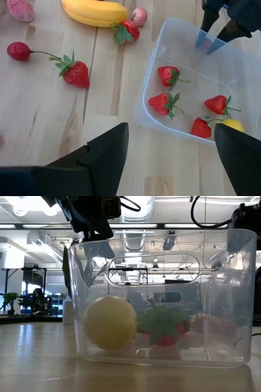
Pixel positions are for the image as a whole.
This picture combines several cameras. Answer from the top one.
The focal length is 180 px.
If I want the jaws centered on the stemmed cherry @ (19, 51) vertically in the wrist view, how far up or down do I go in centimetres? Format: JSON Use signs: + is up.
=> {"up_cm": 3.9}
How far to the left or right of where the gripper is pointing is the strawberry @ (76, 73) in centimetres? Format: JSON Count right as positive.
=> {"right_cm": -11.0}
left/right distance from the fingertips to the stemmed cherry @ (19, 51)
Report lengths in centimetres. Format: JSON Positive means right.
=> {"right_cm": -17.3}
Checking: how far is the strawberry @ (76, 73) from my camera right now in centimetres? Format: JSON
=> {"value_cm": 21.8}
